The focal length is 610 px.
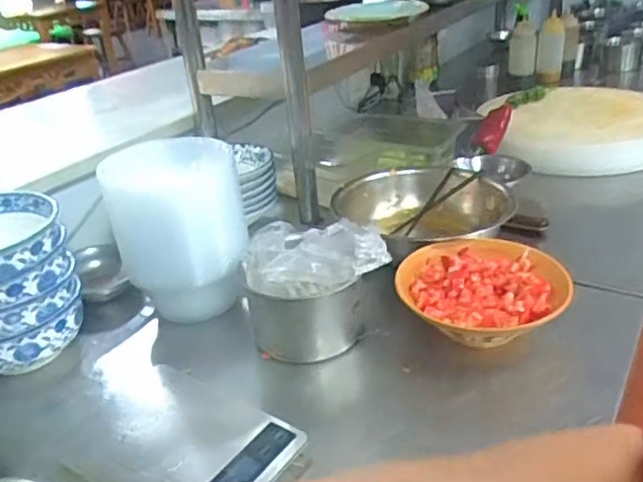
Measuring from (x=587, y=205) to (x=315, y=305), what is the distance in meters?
0.78

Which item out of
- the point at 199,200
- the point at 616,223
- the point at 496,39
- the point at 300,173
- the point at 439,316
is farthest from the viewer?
the point at 496,39

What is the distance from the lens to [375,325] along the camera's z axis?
764 millimetres

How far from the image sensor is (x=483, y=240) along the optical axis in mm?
836

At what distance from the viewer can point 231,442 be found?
0.81m

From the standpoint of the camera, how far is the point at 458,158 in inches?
45.97

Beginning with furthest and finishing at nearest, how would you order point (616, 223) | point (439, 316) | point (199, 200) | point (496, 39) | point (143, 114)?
1. point (496, 39)
2. point (143, 114)
3. point (616, 223)
4. point (199, 200)
5. point (439, 316)

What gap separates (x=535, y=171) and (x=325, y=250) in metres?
0.71

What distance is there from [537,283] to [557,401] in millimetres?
148

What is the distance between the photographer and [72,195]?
1.00 metres

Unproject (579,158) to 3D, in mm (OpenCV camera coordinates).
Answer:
(487, -156, 1161)

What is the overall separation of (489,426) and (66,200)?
0.74 metres

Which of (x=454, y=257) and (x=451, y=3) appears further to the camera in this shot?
(x=451, y=3)

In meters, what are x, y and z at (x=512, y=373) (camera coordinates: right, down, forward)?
(0.220, 0.154, 0.711)

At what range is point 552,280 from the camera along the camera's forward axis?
0.76m

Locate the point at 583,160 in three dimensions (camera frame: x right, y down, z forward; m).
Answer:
(0.497, -0.153, 1.168)

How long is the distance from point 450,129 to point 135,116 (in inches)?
30.09

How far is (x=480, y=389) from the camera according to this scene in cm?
69.9

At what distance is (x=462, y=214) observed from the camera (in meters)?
1.02

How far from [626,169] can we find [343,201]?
583mm

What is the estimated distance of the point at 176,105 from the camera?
1311mm

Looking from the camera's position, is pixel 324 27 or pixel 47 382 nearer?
pixel 47 382
